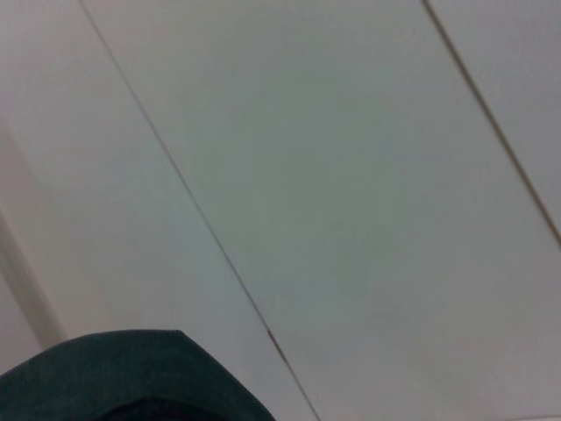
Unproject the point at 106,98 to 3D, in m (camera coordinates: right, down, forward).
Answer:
(-0.206, -0.130, 0.614)

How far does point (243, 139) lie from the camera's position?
0.516 m

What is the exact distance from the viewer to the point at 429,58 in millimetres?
387

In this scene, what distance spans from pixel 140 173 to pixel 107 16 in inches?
7.00

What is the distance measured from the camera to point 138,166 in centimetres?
63.6

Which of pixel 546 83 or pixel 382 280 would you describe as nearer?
pixel 546 83

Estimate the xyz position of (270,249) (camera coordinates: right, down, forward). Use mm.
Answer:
(-17, 40, 563)

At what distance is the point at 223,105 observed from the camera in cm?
51.1

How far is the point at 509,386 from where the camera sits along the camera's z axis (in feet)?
1.587

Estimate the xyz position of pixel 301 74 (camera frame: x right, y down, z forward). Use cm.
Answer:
(1.3, -11.7, 44.8)

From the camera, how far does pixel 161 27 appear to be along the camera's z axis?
0.514 meters

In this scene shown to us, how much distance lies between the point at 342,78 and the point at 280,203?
0.147 m

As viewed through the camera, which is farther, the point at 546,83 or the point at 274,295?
the point at 274,295

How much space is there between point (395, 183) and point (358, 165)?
0.036 metres

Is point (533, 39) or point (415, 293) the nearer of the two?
point (533, 39)

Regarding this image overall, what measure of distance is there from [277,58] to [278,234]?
18.0 cm

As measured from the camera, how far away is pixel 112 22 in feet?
1.811

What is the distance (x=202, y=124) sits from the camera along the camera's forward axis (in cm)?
53.7

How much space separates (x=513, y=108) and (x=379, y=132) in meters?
0.103

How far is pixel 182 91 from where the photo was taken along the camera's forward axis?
535mm

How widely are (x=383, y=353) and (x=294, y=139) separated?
9.46 inches
